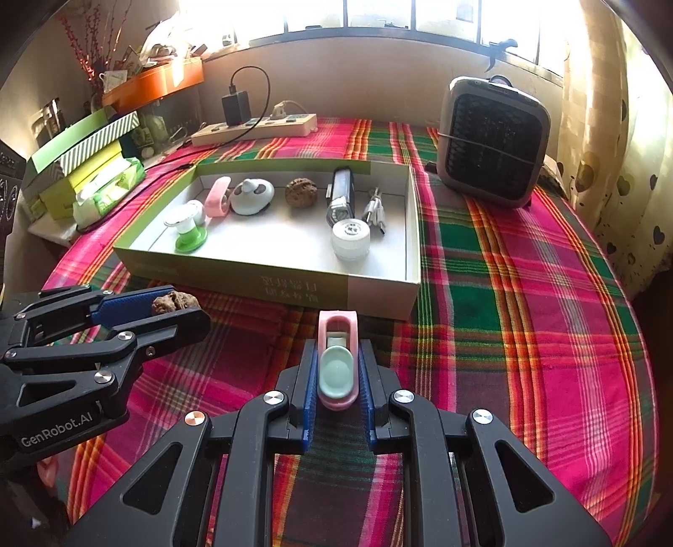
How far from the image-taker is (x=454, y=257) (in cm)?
18.9

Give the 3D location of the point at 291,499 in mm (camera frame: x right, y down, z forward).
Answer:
(-21, 104, 90)

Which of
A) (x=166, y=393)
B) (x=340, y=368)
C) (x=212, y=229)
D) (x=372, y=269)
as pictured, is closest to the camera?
(x=340, y=368)

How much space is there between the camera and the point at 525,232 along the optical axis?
0.695 ft

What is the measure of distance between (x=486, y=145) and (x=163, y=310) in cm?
29.5

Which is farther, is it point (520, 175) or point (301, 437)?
point (520, 175)

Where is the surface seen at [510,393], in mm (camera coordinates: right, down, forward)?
(104, 66, 117)

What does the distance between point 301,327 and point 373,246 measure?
0.085 metres

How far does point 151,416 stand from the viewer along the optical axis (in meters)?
0.113

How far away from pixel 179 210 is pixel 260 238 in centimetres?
7.9

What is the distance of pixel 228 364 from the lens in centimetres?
13.9

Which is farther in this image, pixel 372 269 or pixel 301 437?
pixel 372 269

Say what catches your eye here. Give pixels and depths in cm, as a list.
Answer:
- pink clip (337, 362): 10.5 cm

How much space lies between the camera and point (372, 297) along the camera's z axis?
5.54 inches

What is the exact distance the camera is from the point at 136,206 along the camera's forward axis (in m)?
0.280

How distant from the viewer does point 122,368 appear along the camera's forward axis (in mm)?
66

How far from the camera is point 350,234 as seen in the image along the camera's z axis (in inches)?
7.01

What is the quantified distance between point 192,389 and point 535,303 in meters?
0.245
